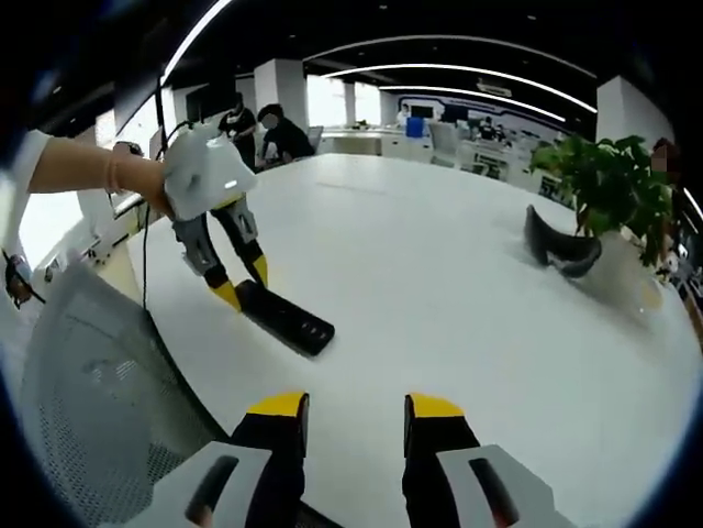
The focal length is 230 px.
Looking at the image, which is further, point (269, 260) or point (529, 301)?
point (269, 260)

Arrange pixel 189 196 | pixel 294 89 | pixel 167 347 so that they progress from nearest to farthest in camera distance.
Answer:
pixel 189 196, pixel 167 347, pixel 294 89

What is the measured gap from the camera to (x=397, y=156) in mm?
2501

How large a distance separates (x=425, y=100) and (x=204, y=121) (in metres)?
5.247

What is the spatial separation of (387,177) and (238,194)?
26.05 inches

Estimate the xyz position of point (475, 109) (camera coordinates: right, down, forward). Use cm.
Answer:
(280.7, -395.3, 366.1)

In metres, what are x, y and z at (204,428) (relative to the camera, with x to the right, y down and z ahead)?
(-0.139, 0.138, 0.153)

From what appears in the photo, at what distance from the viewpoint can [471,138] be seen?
11.760 ft

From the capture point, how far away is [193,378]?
187mm

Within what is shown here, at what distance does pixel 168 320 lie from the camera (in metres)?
0.250

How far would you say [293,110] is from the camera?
3112 mm

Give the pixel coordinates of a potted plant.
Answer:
[604,187]

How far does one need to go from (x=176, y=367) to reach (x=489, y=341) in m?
0.360

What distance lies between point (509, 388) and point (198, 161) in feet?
1.086

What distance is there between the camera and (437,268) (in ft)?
1.043

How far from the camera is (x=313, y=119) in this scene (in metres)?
3.951

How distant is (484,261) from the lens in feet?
1.087

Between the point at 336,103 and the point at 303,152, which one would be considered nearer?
the point at 303,152
